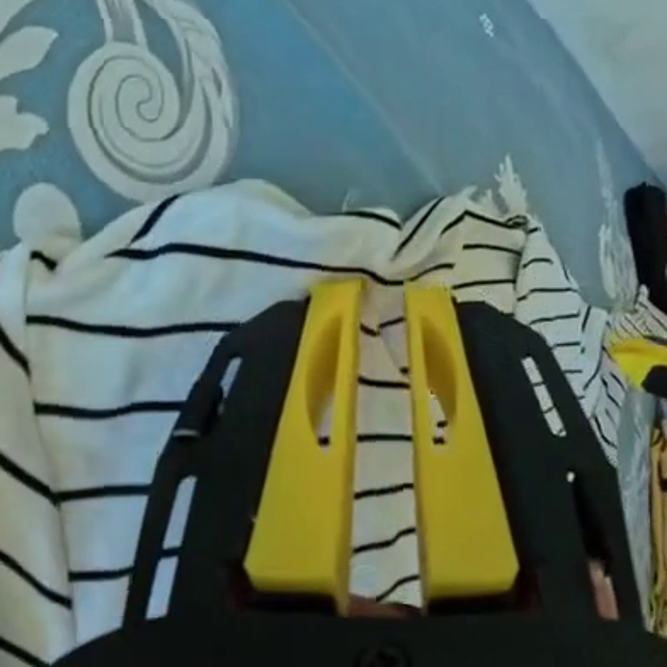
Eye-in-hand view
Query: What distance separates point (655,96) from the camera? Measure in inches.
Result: approximately 30.9 in
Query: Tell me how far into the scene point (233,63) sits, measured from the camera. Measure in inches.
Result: approximately 7.7 in
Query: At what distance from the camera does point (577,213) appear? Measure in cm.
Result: approximately 53.8 cm
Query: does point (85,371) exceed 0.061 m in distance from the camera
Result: yes
